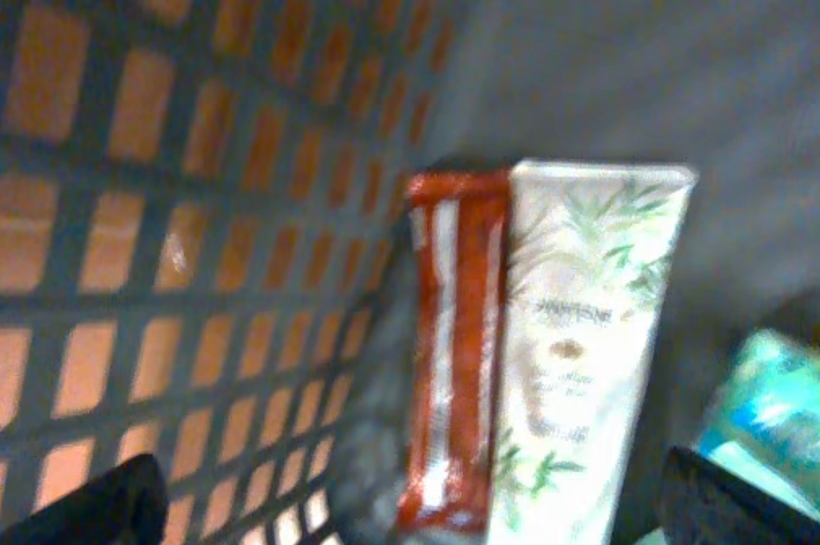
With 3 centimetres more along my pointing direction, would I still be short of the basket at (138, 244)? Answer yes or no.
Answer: yes
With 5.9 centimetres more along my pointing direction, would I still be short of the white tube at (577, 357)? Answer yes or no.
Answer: yes
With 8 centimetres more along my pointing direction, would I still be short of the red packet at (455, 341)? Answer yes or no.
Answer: yes
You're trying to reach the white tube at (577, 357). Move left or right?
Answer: right
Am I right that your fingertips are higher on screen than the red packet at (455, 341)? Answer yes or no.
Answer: no
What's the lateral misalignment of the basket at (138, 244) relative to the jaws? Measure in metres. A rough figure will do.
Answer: 0.08 to the left
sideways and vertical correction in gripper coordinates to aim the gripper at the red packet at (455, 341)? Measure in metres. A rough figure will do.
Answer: 0.02 to the right, 0.06 down
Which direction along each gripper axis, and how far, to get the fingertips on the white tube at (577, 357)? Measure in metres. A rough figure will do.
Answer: 0.07 to the right, 0.05 down, 0.12 forward
